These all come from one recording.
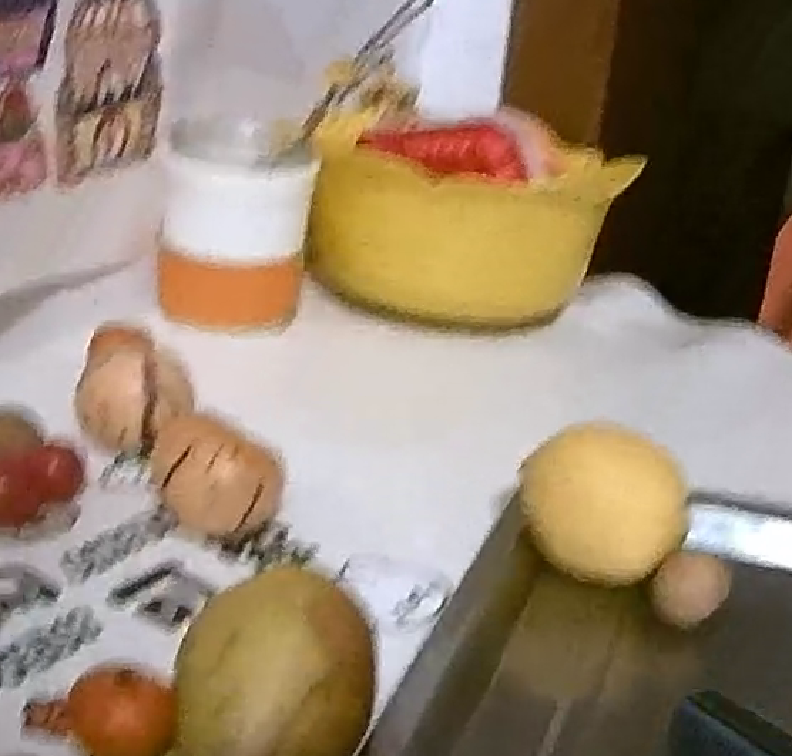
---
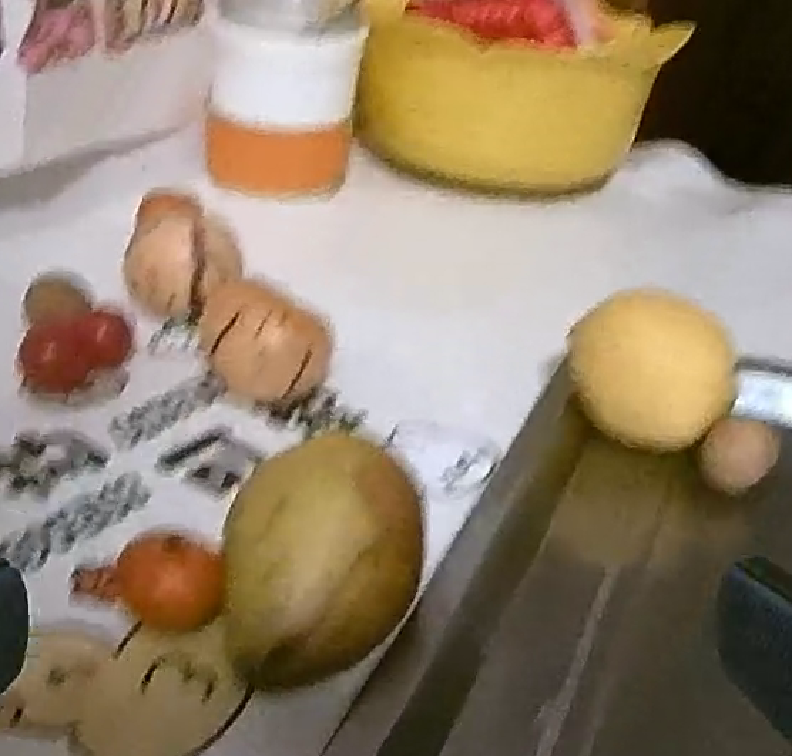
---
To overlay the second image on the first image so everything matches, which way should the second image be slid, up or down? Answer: Down.
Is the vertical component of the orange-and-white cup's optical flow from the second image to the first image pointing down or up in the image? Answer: Down.
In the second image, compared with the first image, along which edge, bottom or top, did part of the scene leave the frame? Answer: Top.
